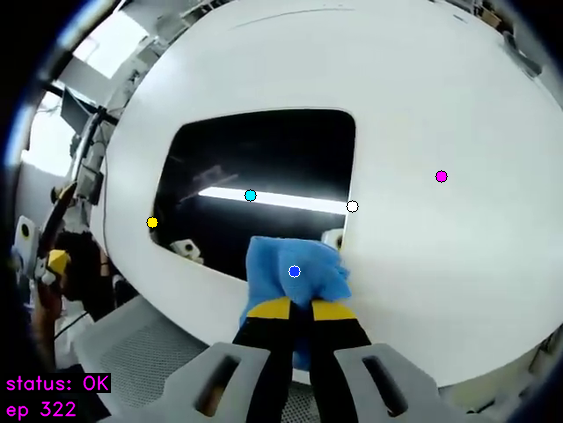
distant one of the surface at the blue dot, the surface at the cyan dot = surface at the cyan dot
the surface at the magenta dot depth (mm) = 118
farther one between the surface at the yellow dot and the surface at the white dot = surface at the yellow dot
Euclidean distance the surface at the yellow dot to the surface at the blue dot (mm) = 203
